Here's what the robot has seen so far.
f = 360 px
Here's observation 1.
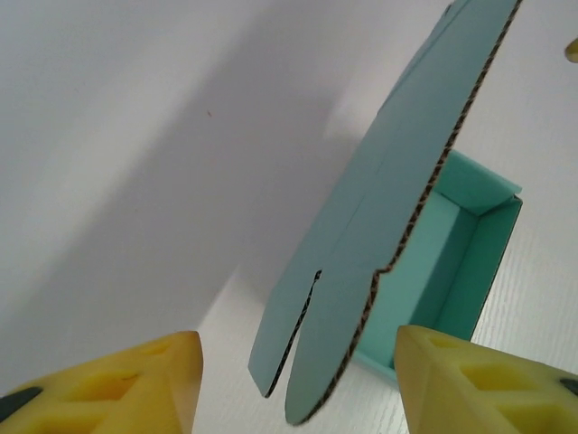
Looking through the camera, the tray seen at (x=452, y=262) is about 10 in away.
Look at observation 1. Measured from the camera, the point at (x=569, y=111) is 13 in away.
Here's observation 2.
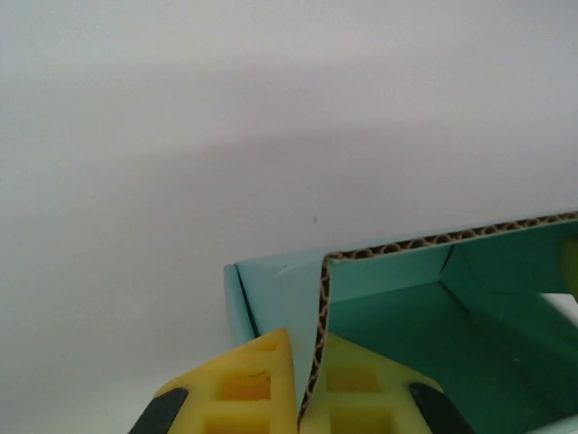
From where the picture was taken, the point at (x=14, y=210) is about 8 in away.
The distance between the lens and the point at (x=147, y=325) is 8 in.
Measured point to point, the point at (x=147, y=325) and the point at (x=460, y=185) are 10 in apart.
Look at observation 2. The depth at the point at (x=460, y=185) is 12 in.
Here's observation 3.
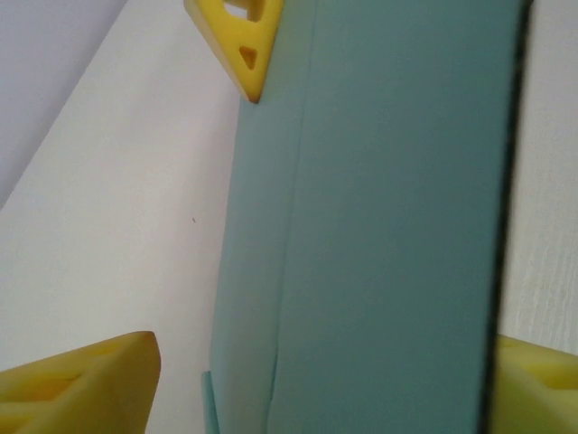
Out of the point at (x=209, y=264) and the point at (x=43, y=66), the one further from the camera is the point at (x=43, y=66).
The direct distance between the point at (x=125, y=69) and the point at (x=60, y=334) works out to 12 in.
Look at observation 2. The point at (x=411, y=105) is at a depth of 13 in.
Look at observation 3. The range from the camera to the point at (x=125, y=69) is 17 in.
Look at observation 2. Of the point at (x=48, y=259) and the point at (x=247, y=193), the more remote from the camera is the point at (x=247, y=193).
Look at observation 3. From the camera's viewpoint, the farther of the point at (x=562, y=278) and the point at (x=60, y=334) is the point at (x=60, y=334).
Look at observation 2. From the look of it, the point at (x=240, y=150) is 10 in from the camera.
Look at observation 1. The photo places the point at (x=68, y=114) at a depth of 10 in.
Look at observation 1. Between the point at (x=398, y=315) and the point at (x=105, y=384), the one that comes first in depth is the point at (x=105, y=384).
